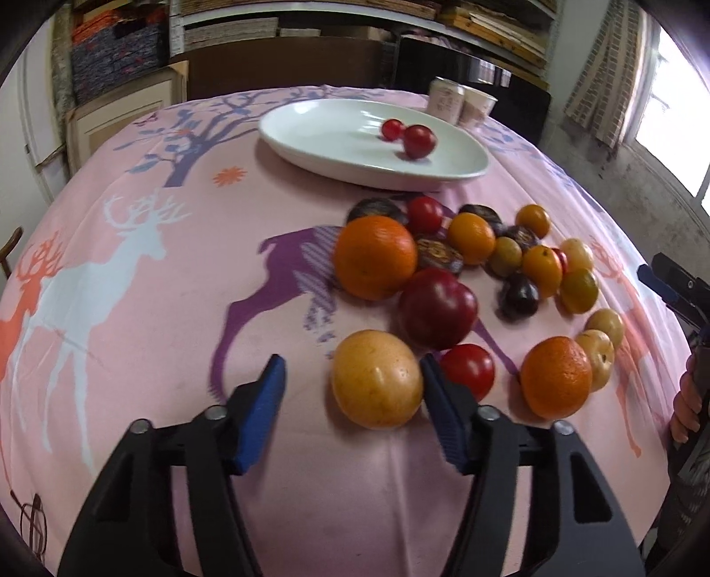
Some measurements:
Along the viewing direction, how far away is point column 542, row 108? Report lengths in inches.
about 38.7 in
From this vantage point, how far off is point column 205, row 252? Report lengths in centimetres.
about 16.5 cm
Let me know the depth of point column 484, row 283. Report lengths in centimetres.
about 17.8 cm
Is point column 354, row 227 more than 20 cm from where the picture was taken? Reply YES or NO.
NO
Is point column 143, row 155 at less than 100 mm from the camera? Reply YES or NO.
NO
